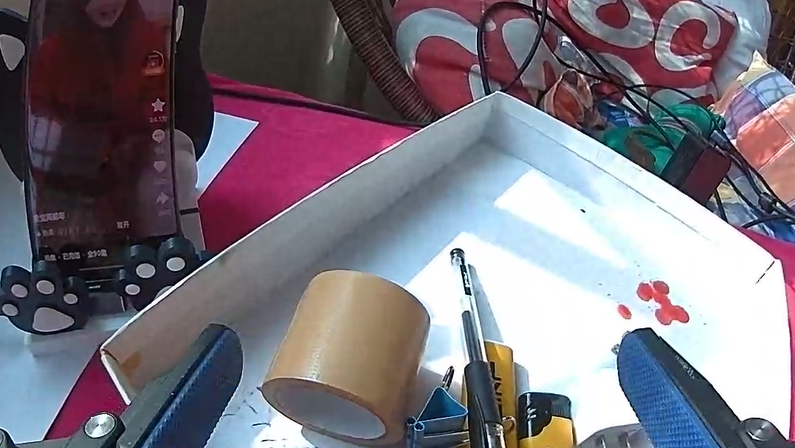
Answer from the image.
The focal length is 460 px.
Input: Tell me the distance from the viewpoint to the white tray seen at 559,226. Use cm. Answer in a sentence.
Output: The distance between the lens and the white tray seen at 559,226 is 28.4 cm.
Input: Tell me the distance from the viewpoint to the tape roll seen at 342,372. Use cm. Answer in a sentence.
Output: The distance between the lens and the tape roll seen at 342,372 is 13.1 cm.
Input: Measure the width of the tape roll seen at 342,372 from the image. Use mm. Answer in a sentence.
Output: The physical width of the tape roll seen at 342,372 comes out to 45 mm.
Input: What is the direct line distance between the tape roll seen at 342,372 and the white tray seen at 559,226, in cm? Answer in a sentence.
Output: A string stretched from the tape roll seen at 342,372 to the white tray seen at 559,226 would measure 19.2 cm.
